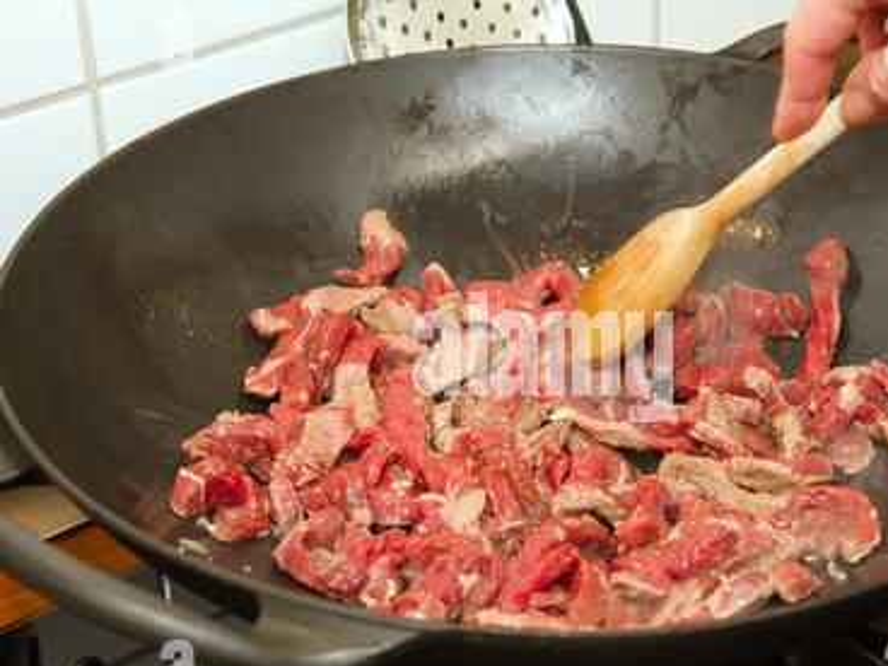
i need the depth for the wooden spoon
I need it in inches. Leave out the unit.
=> 37.9
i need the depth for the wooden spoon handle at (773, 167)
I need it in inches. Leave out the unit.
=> 36.7
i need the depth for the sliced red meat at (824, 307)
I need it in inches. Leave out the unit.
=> 39.2
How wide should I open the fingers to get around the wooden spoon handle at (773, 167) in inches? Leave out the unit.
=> 0.6
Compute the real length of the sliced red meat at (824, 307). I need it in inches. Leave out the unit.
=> 2.8
